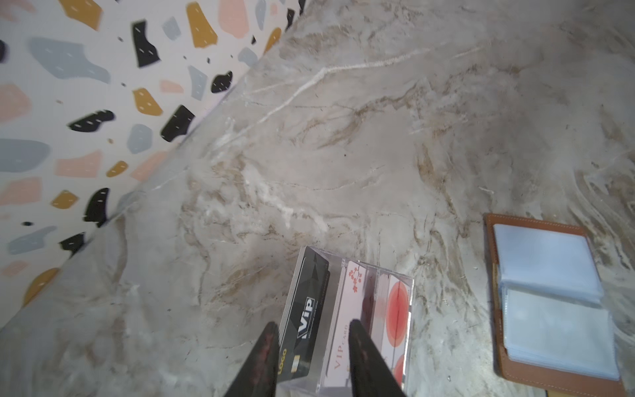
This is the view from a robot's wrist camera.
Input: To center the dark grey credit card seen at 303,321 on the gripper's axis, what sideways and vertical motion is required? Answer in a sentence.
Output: To center the dark grey credit card seen at 303,321 on the tool axis, the gripper moves 0.3 inches to the left and 2.7 inches down.
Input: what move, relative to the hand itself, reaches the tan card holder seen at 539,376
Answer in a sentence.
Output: The move that takes the tool tip to the tan card holder seen at 539,376, in its own frame, is 8.3 inches to the right, 5.3 inches down and 2.2 inches forward.
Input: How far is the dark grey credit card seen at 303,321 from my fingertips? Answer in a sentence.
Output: The gap from the gripper tips to the dark grey credit card seen at 303,321 is around 3.6 inches.
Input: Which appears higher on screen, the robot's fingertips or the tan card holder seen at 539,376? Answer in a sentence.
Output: The robot's fingertips are higher in the shot.
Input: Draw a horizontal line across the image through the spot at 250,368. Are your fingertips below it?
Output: No.
